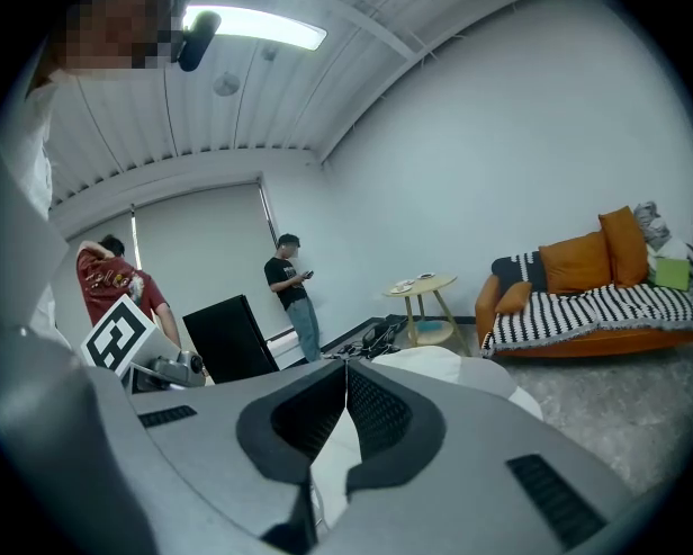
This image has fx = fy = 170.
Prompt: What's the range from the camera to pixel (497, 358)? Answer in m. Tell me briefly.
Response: From the lens, pixel (497, 358) is about 0.85 metres away.

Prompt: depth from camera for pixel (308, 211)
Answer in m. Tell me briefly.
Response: Measured from the camera, pixel (308, 211) is 2.31 metres away.

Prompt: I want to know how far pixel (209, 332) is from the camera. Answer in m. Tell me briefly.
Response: From the viewpoint of this photo, pixel (209, 332) is 0.79 metres away.

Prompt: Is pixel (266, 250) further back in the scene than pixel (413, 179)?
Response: Yes

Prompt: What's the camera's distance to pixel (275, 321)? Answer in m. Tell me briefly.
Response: In this image, the depth of pixel (275, 321) is roughly 2.09 metres.

